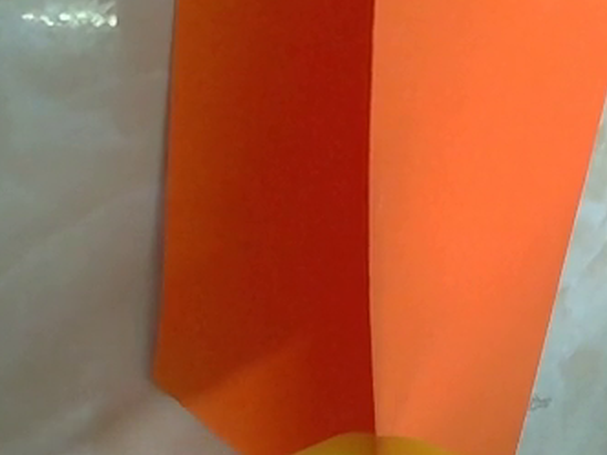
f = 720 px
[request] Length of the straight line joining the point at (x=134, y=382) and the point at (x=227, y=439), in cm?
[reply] About 1.6 centimetres.
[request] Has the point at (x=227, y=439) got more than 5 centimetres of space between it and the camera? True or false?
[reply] True.
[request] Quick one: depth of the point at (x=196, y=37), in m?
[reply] About 0.090 metres.
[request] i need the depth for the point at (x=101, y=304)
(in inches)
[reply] About 3.9 inches.
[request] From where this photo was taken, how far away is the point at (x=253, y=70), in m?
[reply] About 0.091 metres.
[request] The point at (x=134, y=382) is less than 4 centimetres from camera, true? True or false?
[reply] False.
